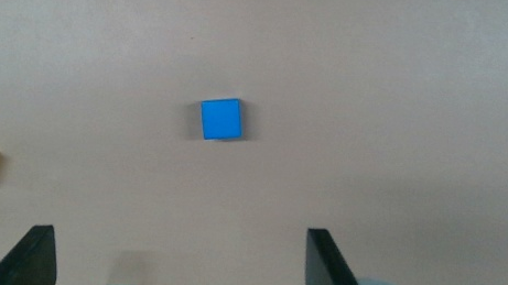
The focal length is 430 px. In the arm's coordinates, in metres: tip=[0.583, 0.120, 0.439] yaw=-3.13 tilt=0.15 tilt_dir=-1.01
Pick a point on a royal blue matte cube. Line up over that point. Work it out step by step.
Royal blue matte cube: pixel (222, 118)
Spot straight below the gripper: (227, 134)
Error right in the image ≈ -0.006 m
Error up in the image ≈ 0.021 m
Image right, in the arm's axes = (cos(yaw), sin(yaw)) = (cos(-3.13), sin(-3.13)) = (-1.000, -0.012)
Image up, in the arm's axes = (-sin(yaw), cos(yaw)) = (0.012, -1.000)
Move = error right × image right + error up × image up = -0.006 × (-1.000, -0.012) + 0.021 × (0.012, -1.000) = (0.006, -0.021) m
Target = tip + move = (0.583, 0.120) + (0.006, -0.021) = (0.589, 0.099) m
Distance to move = √(0.006² + (-0.021)²) = 0.022 m
Lined up before moving (within 0.02 m)? 0.022 ≥ 0.02, so no
